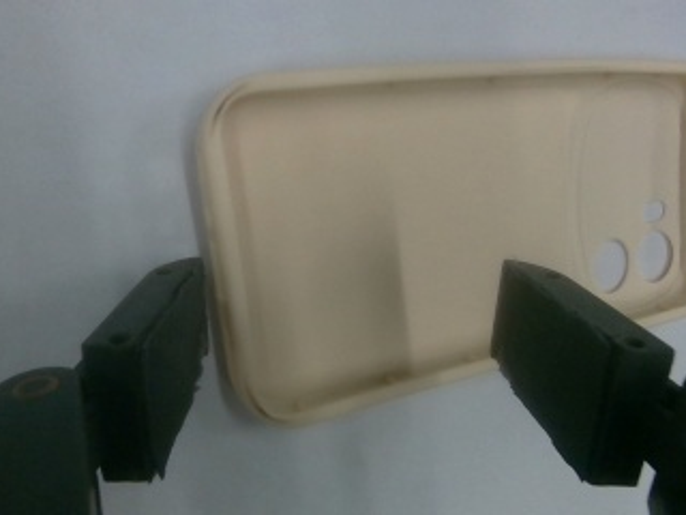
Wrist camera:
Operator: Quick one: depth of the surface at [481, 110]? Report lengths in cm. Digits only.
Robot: 13.3
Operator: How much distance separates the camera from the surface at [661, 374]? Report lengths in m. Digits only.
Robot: 0.068
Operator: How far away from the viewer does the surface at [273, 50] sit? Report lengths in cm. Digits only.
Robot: 10.8
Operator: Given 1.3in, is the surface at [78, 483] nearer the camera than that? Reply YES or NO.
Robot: NO
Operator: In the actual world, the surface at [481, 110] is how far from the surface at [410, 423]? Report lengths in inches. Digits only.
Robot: 3.6
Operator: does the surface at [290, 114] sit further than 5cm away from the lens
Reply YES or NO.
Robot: YES
